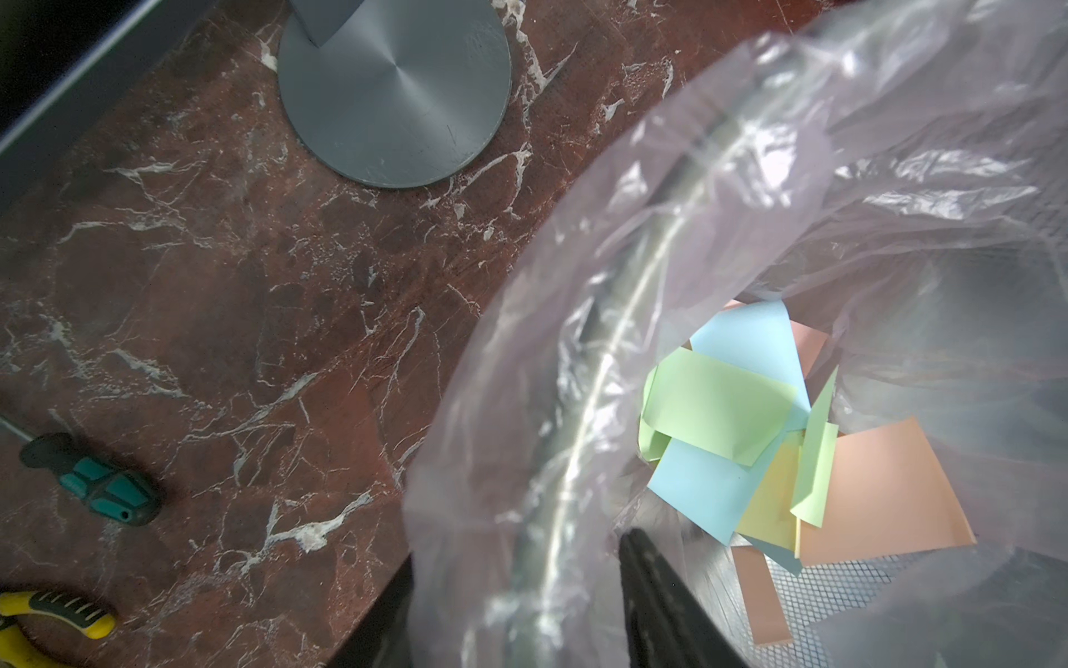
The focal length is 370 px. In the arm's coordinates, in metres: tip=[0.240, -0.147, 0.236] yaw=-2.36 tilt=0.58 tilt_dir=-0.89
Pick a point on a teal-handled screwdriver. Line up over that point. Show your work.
Teal-handled screwdriver: pixel (117, 492)
Spot straight below the gripper: (516, 425)
Error right in the picture ≈ -0.295 m
Error up in the picture ≈ -0.039 m
Picture right, in the arm's axes = (cos(yaw), sin(yaw)) = (cos(-2.36), sin(-2.36)) = (-0.710, -0.704)
Picture up, in the arm's axes = (-sin(yaw), cos(yaw)) = (0.704, -0.710)
Move = error right × picture right + error up × picture up = -0.295 × (-0.710, -0.704) + (-0.039) × (0.704, -0.710) = (0.182, 0.235) m
Goal = tip + move = (0.240, -0.147) + (0.182, 0.235) = (0.422, 0.088) m
Length of the move = √(0.182² + 0.235²) = 0.297 m
Lined up before moving (within 0.02 m)? 0.297 ≥ 0.02, so no
